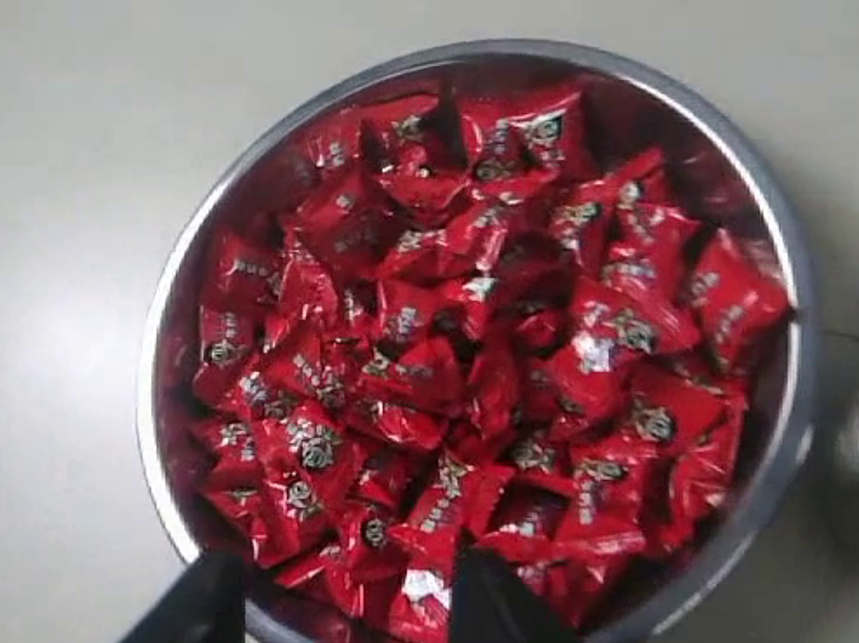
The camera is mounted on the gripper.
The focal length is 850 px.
I want to touch the steel bowl at x=642, y=108. How should I move, in my own frame? -> 104 millimeters to the right, 56 millimeters up, 210 millimeters forward
